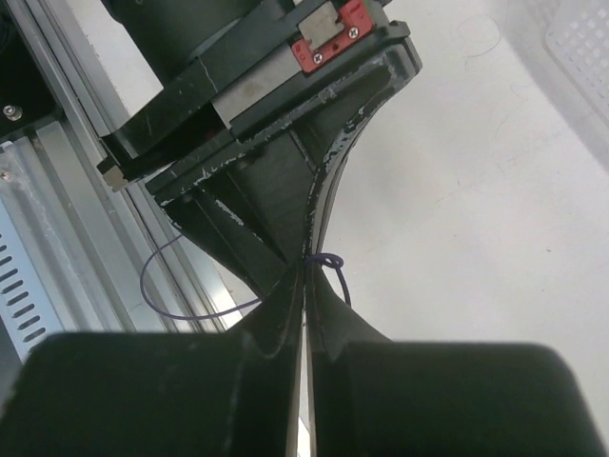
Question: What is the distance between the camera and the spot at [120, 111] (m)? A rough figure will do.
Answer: about 0.34 m

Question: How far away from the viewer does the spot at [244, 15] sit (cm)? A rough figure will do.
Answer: about 10 cm

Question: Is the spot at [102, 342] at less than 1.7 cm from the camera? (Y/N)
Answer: N

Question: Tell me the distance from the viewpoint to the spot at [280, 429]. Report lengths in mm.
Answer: about 62 mm

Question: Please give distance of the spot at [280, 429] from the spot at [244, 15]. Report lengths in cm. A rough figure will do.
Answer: about 10 cm

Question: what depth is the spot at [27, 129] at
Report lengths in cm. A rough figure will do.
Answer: about 32 cm

